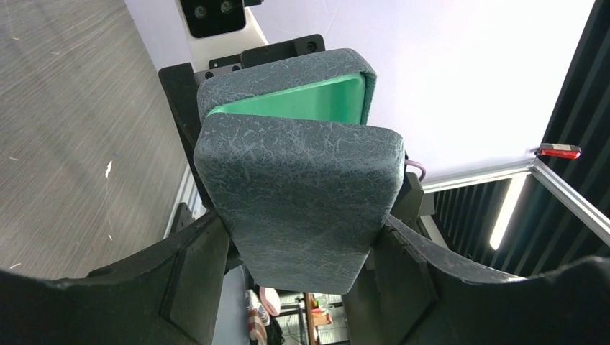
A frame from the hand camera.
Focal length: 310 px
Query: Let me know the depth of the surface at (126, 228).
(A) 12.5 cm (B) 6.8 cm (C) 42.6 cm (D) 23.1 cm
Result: C
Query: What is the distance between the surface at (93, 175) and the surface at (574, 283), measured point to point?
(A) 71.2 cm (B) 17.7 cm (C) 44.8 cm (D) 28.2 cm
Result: C
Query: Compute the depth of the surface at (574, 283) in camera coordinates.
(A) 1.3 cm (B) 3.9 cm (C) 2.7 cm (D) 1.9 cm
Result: B
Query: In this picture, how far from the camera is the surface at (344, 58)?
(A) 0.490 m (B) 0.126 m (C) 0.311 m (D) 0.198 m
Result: B
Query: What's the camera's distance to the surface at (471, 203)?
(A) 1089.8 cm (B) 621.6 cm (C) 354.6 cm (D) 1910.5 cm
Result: C
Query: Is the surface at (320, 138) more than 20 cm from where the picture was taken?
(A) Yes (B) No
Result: B
